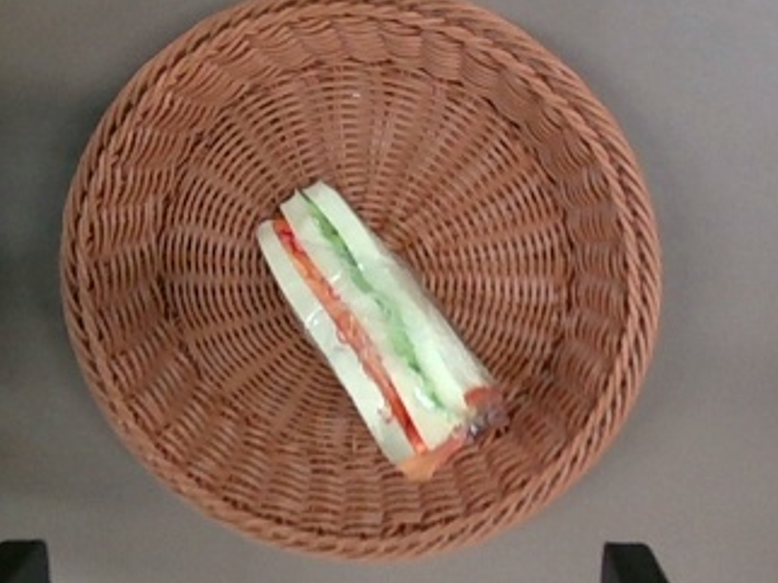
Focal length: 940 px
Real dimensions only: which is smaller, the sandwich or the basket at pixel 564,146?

the sandwich

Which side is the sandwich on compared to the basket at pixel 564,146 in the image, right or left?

left

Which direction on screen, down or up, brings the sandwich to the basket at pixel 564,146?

up

